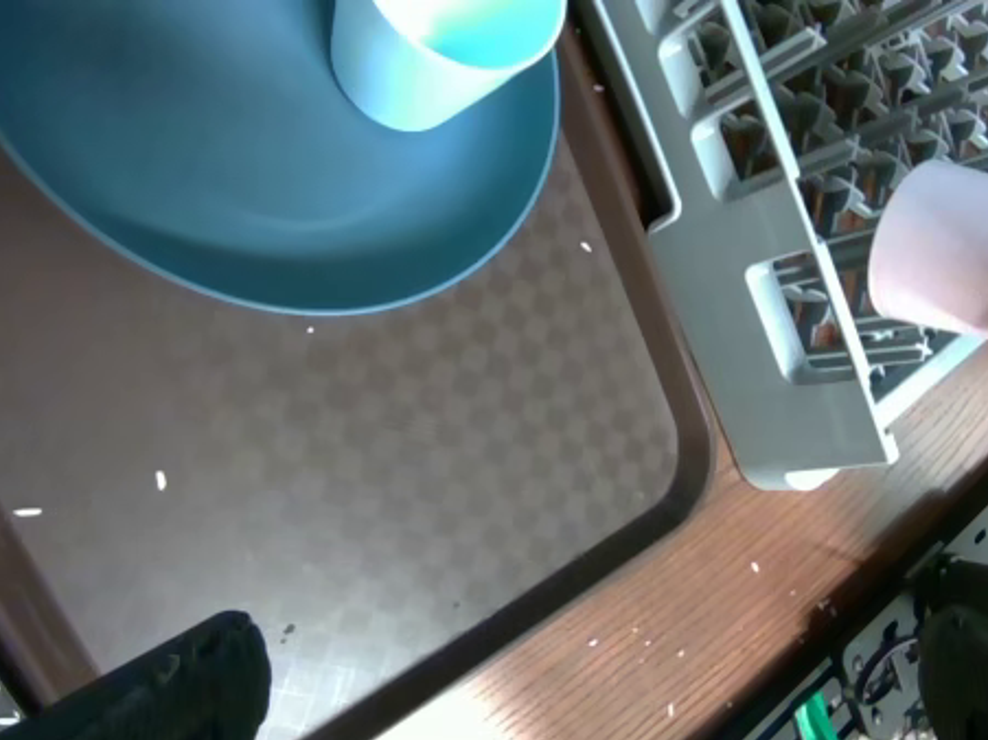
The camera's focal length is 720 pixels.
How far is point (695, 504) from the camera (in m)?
0.373
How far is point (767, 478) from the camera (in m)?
0.399
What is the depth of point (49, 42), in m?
0.240
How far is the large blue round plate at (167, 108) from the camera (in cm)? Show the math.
Actual size ≈ 17.8 cm
Edges: (16, 157), (550, 157)
Size in pixels = 550 − 16 = 534 px
Depth = focal length × actual size ÷ size in pixels = 720 × 17.8 ÷ 534 = 24.0 cm
